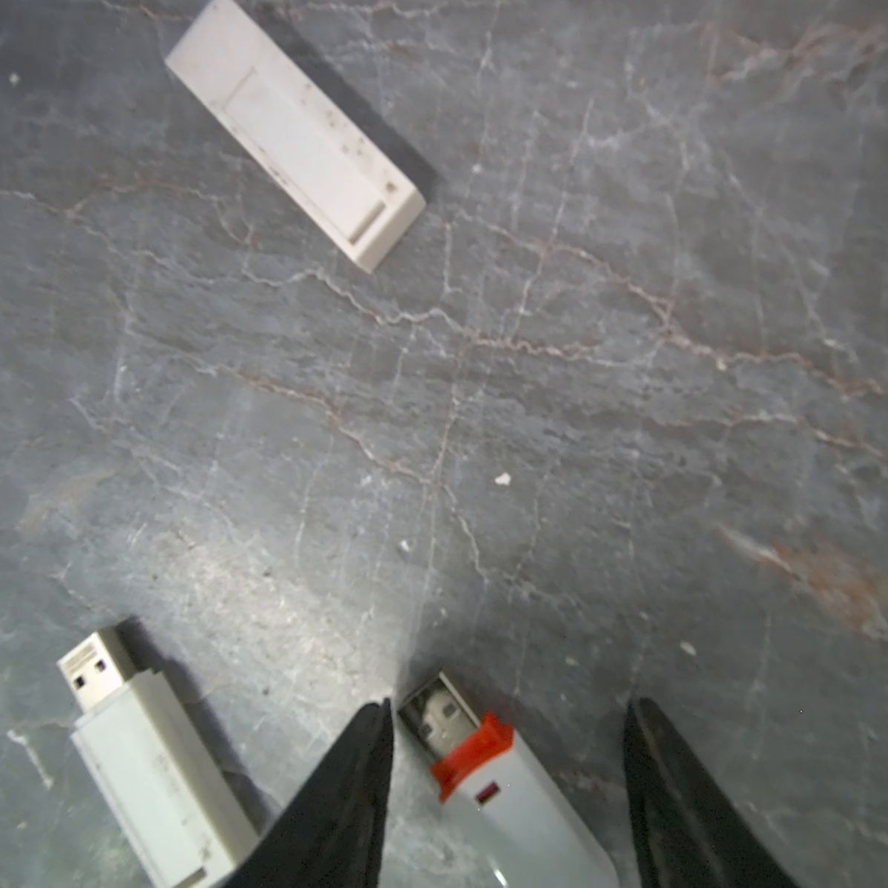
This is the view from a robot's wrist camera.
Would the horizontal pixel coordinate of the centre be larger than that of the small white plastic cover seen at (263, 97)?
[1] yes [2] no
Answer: 1
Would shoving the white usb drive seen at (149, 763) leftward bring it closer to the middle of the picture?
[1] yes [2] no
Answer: 2
